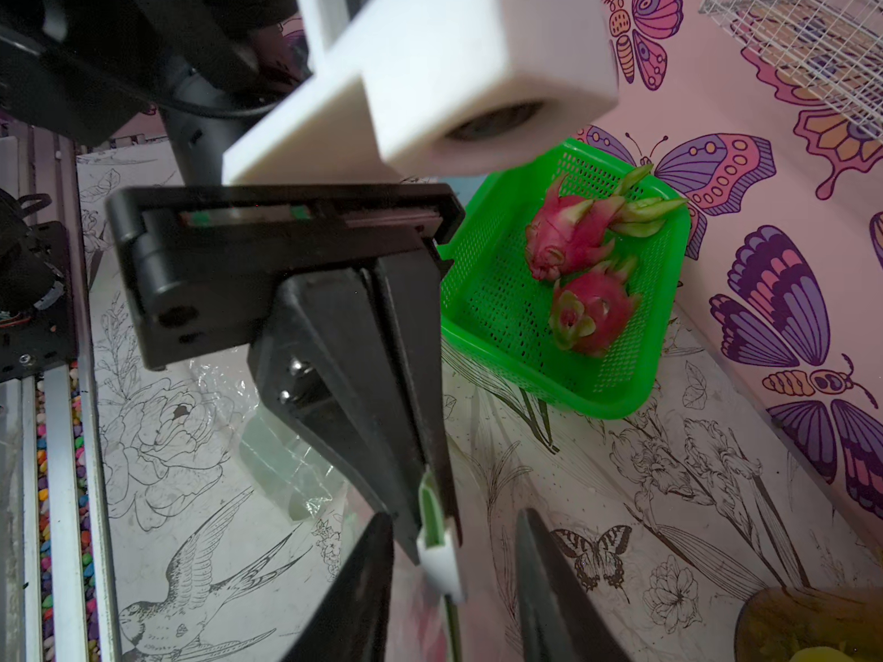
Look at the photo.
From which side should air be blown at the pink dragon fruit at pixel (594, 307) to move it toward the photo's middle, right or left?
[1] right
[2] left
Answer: [1] right
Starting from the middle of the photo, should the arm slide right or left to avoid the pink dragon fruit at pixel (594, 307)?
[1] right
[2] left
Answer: [2] left
